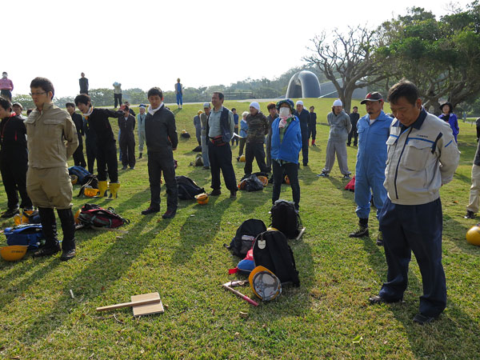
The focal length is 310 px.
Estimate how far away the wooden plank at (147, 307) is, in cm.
334.0
